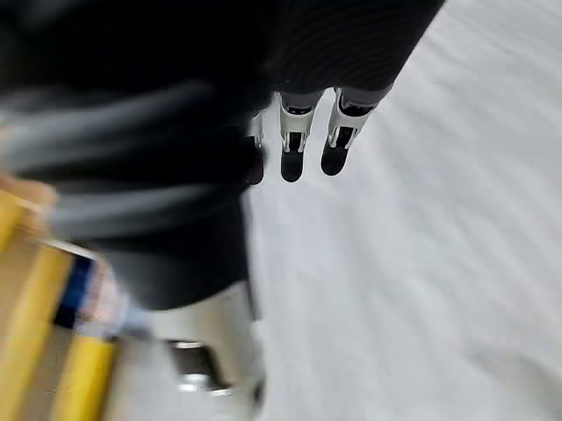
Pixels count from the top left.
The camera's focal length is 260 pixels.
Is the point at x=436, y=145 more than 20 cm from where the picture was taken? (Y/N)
Y.
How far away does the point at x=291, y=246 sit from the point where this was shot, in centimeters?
66.9
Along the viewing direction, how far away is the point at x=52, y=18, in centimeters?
3.8
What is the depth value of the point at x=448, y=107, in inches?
19.6
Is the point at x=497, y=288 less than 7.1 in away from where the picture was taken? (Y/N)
N.
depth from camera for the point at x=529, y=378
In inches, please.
11.6
